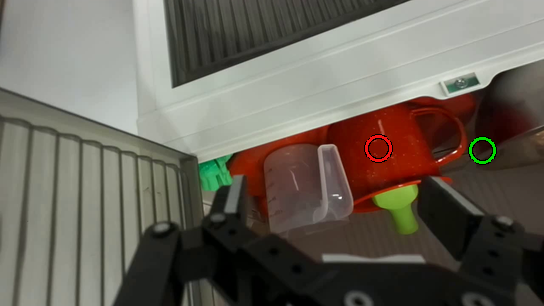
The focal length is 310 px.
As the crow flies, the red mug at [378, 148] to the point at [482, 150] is 0.103 m.
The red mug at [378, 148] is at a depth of 0.267 m.
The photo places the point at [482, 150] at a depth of 0.285 m.
